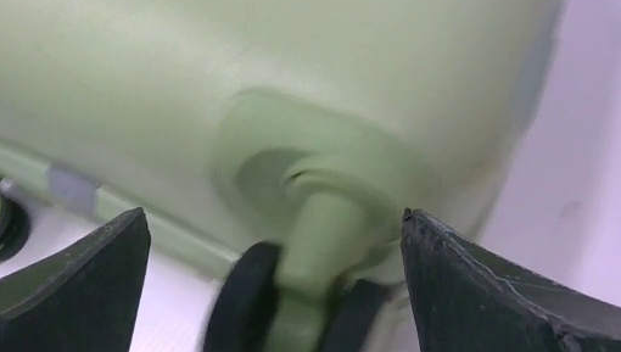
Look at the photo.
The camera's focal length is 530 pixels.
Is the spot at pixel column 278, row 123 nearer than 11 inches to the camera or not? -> Yes.
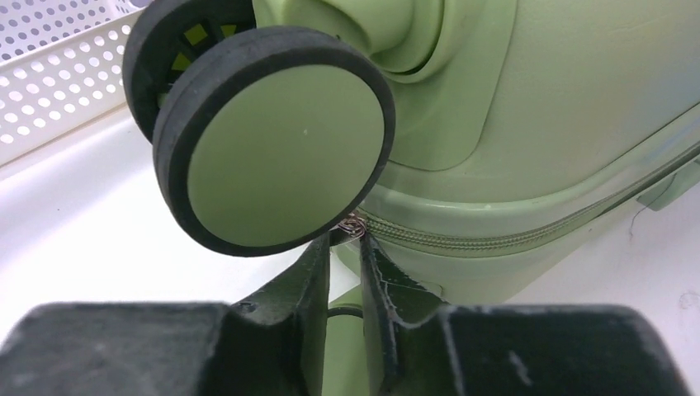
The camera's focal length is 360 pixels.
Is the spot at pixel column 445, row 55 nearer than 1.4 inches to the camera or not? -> No.
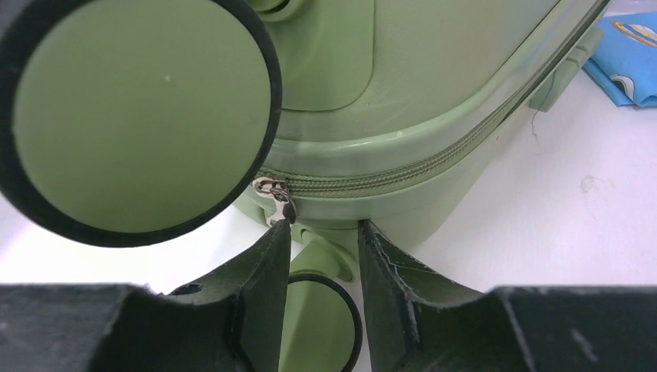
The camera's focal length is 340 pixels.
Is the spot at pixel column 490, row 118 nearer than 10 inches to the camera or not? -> Yes.
